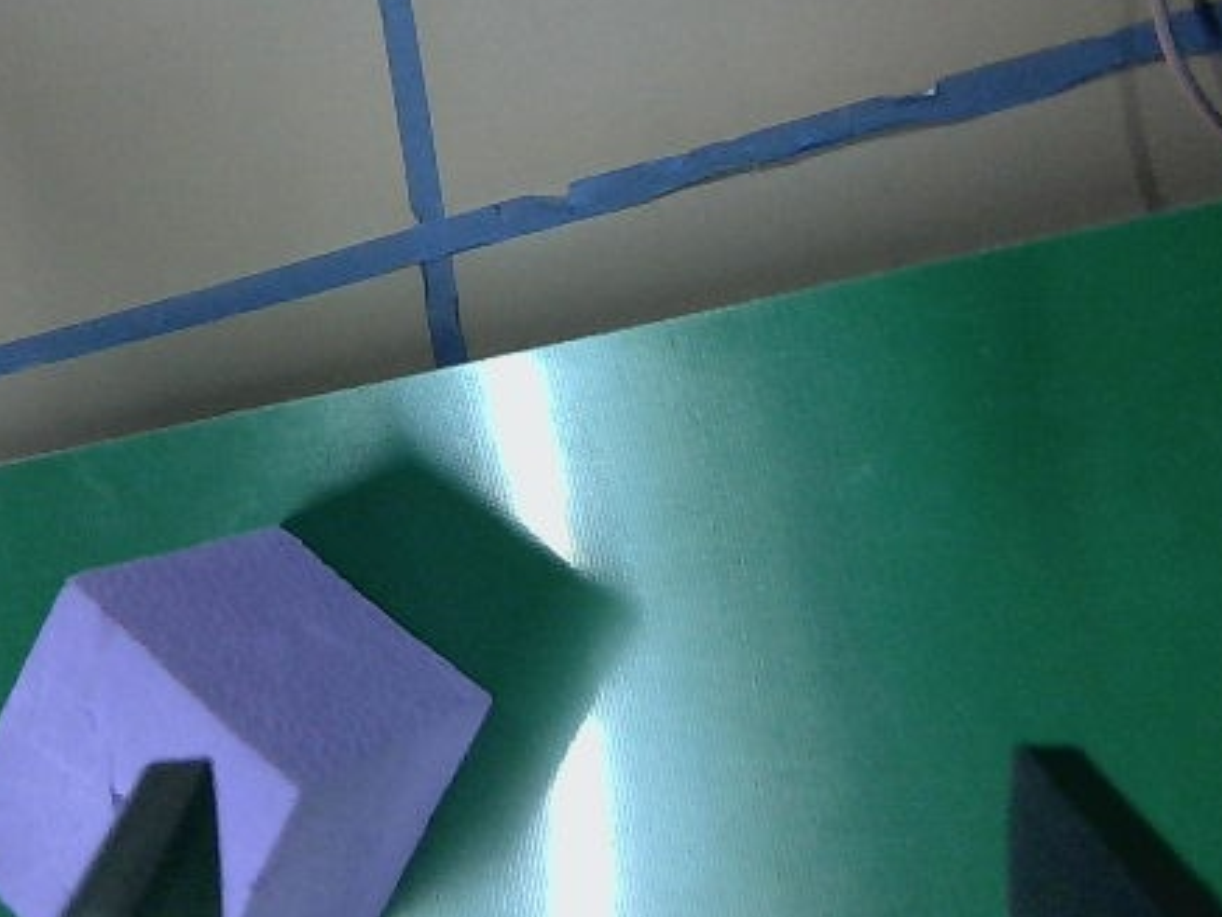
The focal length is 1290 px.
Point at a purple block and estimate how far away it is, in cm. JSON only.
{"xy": [227, 650], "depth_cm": 23.8}
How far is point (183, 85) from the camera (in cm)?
39.1
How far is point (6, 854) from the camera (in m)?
0.245
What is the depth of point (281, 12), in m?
0.372
